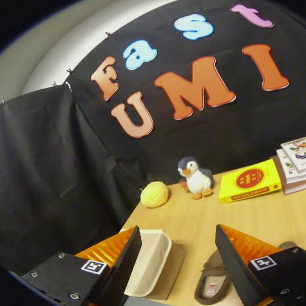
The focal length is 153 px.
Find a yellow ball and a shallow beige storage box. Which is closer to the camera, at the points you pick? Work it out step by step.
Yellow ball: pixel (154, 194), depth ≈ 81.2 cm
Shallow beige storage box: pixel (152, 261), depth ≈ 32.0 cm
Compare the depths: 32.0 < 81.2
Answer: shallow beige storage box
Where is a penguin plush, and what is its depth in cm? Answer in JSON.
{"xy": [195, 177], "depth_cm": 74.9}
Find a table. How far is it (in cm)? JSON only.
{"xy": [292, 220], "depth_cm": 36.6}
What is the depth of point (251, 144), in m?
0.765
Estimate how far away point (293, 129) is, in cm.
61.6
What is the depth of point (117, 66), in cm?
74.0
